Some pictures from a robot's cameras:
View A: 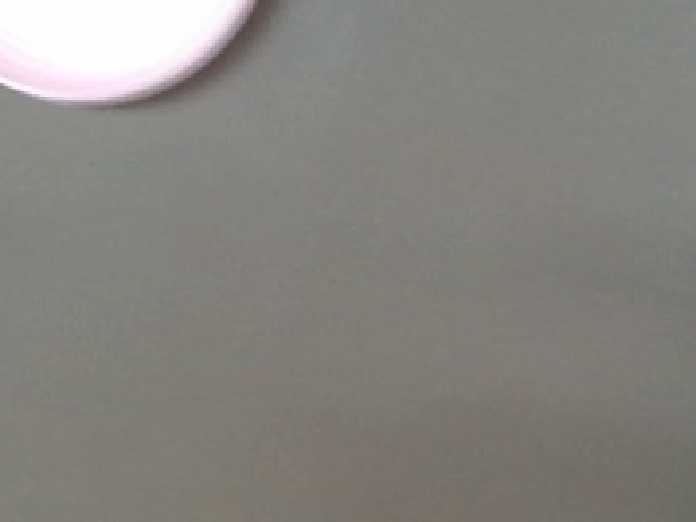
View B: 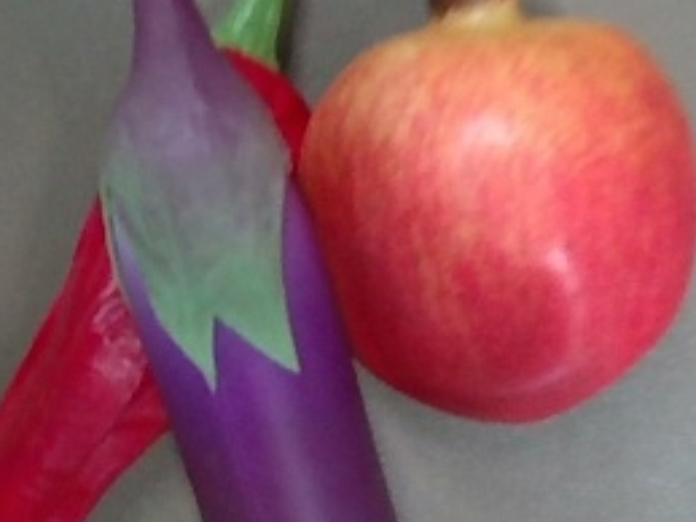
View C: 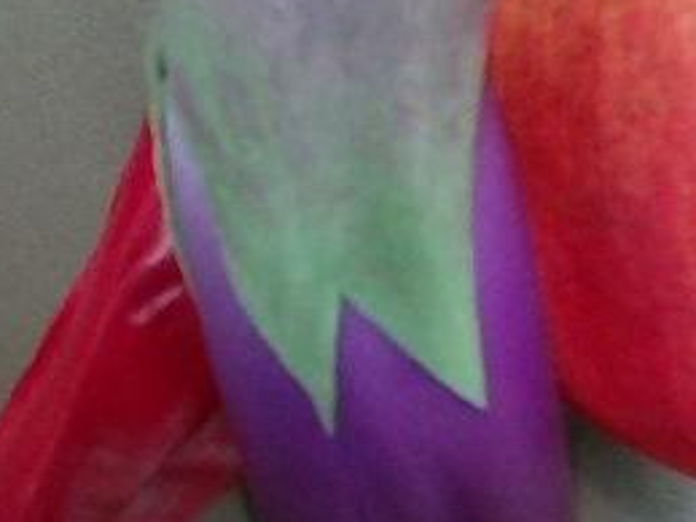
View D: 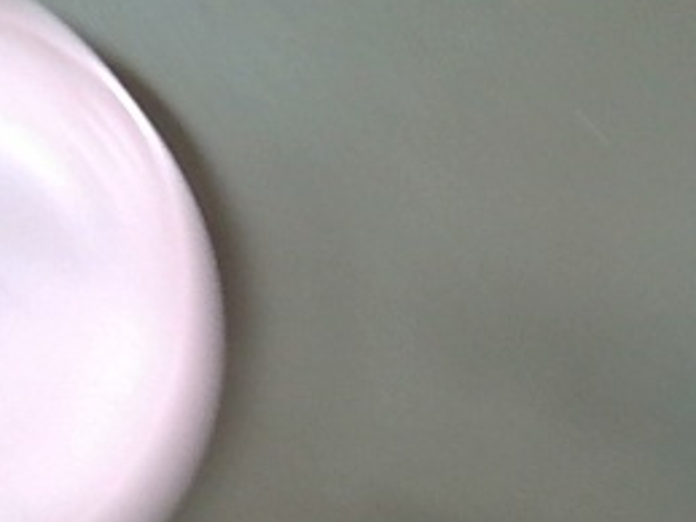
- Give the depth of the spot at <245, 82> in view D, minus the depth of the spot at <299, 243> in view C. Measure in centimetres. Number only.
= 23.8
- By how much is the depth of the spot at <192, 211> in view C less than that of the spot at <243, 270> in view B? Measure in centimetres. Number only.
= 7.6
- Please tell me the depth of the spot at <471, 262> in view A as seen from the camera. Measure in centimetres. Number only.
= 54.9
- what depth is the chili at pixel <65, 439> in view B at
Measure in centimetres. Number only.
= 21.2
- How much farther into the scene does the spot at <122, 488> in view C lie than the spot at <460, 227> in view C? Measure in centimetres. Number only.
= 4.1
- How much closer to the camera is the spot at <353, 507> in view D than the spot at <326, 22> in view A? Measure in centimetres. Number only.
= 20.0
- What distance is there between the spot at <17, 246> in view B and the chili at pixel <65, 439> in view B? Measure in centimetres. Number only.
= 5.4
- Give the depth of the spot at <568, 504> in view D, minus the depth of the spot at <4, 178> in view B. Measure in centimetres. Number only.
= 8.6
